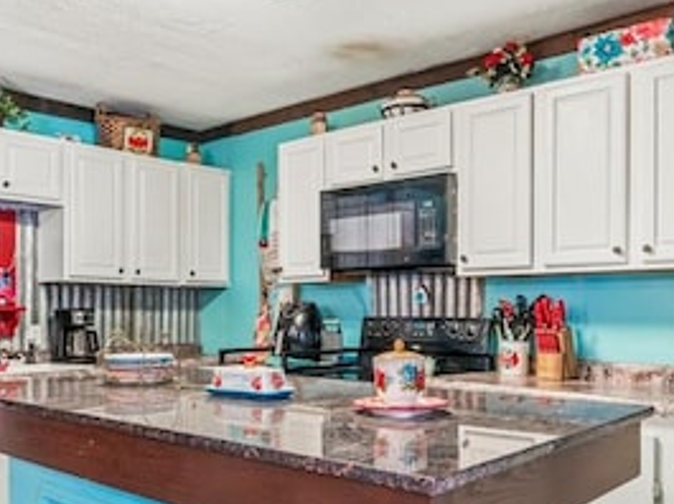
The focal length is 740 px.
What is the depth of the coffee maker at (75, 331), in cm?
430.9
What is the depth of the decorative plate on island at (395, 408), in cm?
149.9
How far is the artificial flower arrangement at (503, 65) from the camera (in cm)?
334.6
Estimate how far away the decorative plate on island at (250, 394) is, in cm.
178.8
